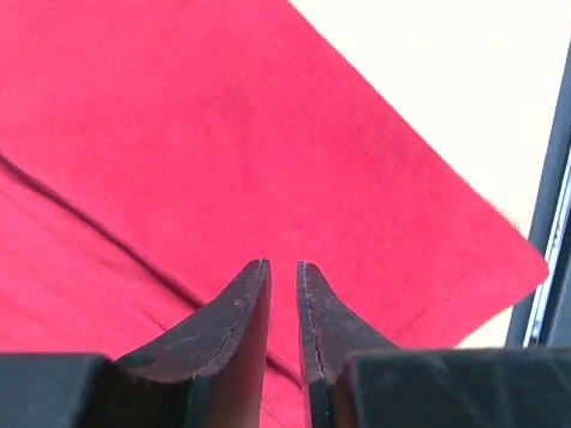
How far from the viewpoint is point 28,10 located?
7.11 inches

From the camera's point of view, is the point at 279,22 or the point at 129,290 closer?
the point at 279,22

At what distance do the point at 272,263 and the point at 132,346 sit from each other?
3.15 inches

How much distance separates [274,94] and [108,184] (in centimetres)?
8.1

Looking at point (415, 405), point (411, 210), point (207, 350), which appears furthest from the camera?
point (411, 210)

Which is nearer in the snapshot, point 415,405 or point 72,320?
point 415,405

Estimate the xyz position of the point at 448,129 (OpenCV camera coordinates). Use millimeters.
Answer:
(69, -36, 197)

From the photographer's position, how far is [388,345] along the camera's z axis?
8.1 centimetres

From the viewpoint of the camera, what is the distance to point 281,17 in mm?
182

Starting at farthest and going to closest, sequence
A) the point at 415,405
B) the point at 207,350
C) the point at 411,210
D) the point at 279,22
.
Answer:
the point at 411,210 > the point at 279,22 > the point at 207,350 > the point at 415,405

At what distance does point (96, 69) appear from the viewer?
0.616ft

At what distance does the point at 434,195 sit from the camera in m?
0.21

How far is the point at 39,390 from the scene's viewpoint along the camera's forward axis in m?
0.03

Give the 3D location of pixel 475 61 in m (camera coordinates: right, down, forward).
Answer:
(0.077, -0.062, 0.187)

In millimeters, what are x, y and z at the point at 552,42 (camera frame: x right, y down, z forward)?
(107, -69, 185)

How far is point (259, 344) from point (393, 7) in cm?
13.7

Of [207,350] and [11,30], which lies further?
[11,30]

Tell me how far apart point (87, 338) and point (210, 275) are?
0.07m

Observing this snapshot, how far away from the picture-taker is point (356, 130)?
196mm

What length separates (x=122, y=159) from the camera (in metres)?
0.20

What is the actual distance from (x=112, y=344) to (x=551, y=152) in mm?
220

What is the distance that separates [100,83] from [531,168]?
186mm

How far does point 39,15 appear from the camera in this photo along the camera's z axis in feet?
0.59
